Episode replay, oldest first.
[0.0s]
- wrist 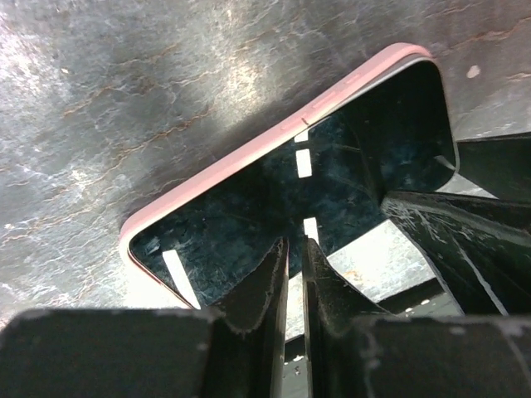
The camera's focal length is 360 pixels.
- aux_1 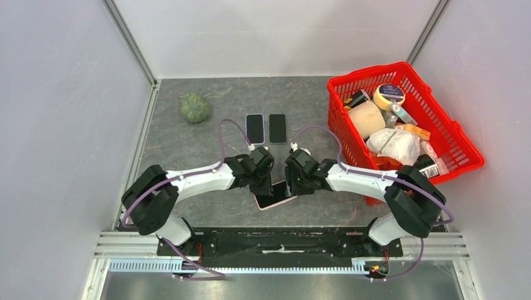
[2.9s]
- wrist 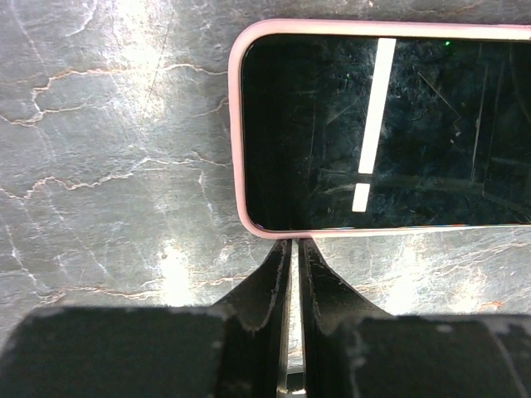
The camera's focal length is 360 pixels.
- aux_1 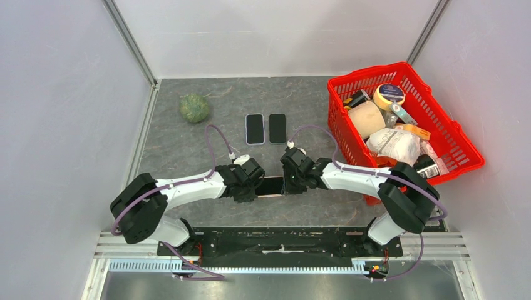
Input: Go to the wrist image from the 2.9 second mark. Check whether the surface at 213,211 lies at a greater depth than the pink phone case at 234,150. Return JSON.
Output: {"result": true}
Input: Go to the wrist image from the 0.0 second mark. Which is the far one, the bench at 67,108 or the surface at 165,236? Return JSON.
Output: {"result": "surface at 165,236"}
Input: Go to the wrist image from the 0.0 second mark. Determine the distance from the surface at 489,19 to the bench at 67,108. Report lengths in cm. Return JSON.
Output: {"result_cm": 17.8}
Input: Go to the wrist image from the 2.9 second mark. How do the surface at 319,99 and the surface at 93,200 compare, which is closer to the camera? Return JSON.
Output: {"result": "surface at 319,99"}
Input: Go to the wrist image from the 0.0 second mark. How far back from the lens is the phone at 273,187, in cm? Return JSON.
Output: {"result_cm": 15.3}
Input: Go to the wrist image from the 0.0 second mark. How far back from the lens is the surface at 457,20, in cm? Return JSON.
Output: {"result_cm": 15.0}
